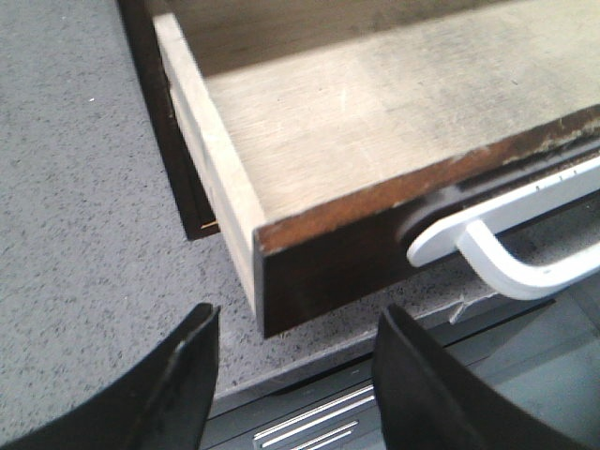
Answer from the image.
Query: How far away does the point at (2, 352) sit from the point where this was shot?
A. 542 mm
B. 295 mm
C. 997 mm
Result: B
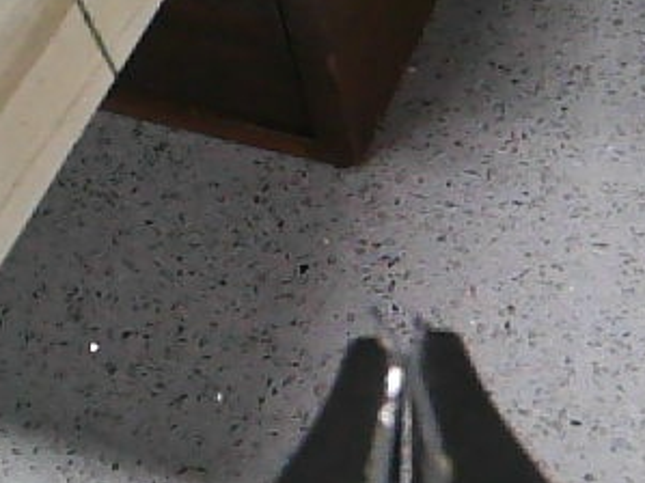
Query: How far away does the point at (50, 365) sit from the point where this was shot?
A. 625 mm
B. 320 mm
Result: B
